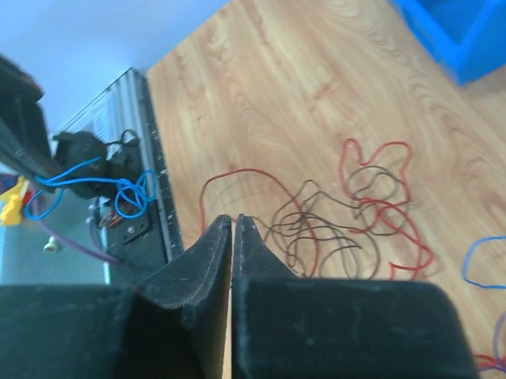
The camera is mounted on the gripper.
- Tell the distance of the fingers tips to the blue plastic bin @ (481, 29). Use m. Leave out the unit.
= 0.297
